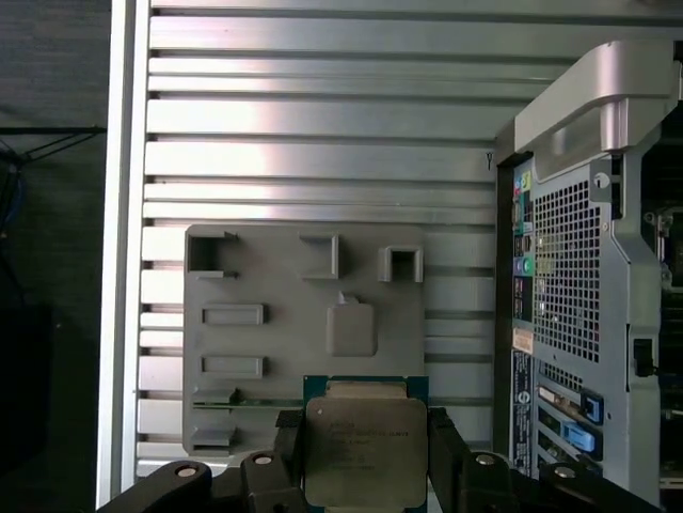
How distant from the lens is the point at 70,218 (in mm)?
1242

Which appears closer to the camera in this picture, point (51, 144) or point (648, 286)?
point (648, 286)

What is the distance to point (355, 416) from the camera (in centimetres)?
14.8

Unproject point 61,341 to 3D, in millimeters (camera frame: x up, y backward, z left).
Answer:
(-235, -1224, 811)

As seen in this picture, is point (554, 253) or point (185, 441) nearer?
point (554, 253)

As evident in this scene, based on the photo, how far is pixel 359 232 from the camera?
1.263ft

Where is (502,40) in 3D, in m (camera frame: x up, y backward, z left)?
(0.207, -0.394, -0.153)

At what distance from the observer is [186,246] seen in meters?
0.346

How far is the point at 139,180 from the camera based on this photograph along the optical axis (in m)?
0.393

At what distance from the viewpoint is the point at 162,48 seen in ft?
1.301

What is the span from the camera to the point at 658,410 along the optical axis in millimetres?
217

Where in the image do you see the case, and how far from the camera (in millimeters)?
(576, 289), 270 millimeters

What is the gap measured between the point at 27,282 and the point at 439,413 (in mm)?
1441

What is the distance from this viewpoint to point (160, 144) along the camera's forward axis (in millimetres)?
394

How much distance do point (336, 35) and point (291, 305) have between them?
254mm

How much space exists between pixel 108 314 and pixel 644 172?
1.633 ft

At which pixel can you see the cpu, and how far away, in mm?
[363,450], 147 mm

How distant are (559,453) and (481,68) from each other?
0.337 meters

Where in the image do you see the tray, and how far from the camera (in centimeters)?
(311,320), 38.2 centimeters
